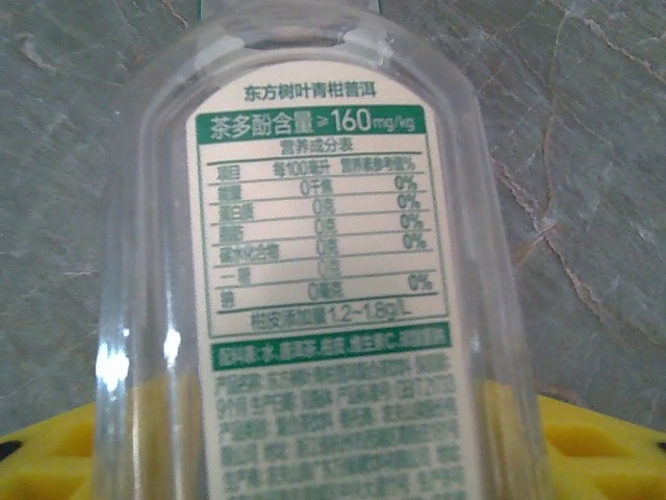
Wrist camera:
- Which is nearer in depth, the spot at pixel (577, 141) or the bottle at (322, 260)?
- the bottle at (322, 260)
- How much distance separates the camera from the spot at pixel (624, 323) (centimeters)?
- around 11 cm
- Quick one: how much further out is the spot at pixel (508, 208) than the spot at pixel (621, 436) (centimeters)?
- around 5 cm
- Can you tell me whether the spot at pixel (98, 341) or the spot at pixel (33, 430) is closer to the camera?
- the spot at pixel (33, 430)
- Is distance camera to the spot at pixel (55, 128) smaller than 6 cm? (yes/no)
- no
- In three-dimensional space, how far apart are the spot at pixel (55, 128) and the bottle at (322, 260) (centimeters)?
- around 10 cm
